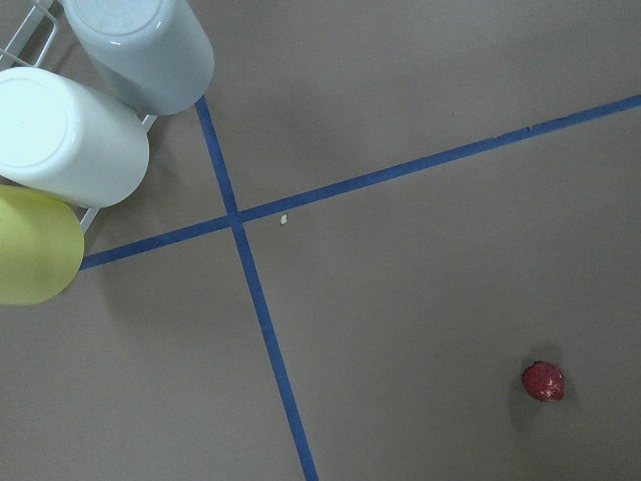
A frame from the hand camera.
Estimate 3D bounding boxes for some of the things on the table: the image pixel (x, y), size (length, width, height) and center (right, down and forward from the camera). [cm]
- red berry: [543, 381], [2.9, 2.8, 2.4], [18.0, 11.4, 38.1] cm

